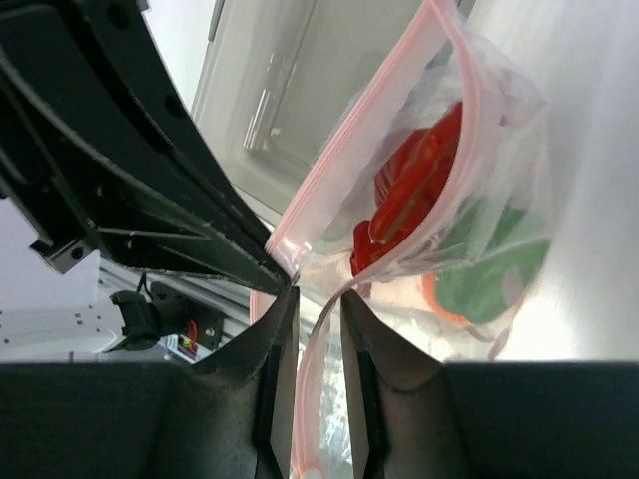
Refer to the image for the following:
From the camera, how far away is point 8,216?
705 millimetres

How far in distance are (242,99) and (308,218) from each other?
47.4 cm

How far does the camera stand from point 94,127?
0.12 m

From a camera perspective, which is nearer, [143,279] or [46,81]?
[46,81]

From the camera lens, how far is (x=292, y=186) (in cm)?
54.6

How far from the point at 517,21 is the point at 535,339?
0.32m

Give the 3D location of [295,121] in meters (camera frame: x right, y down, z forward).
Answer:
(-0.039, -0.170, 0.540)

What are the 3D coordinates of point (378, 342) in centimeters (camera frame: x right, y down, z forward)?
(1.3, 2.3, 9.2)

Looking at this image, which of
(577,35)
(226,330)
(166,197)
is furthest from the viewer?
(226,330)

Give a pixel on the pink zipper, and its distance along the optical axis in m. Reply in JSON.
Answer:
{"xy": [324, 170], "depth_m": 0.150}

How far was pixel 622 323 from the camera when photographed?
0.34 meters

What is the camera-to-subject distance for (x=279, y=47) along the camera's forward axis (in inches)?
21.39

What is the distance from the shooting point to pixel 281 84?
0.55 m

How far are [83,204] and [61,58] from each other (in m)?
0.05

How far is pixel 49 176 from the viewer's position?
140mm

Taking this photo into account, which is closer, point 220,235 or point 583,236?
point 220,235

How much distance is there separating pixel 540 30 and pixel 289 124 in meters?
0.31

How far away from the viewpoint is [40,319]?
45.6cm
